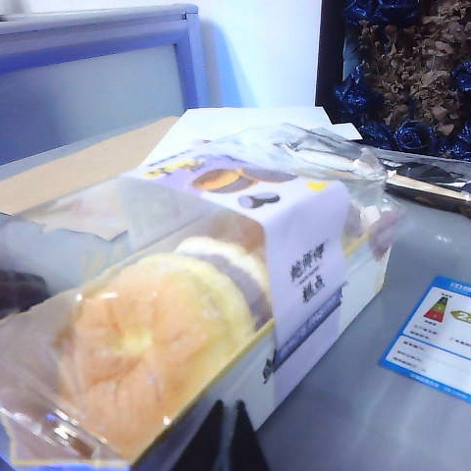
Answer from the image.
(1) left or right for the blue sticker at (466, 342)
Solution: Easy: right.
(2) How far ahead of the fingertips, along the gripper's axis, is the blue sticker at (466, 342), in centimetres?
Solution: 5.9 centimetres more.
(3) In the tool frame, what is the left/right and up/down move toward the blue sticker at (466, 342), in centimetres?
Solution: It's 8.0 centimetres right and 3.8 centimetres down in the gripper's frame.
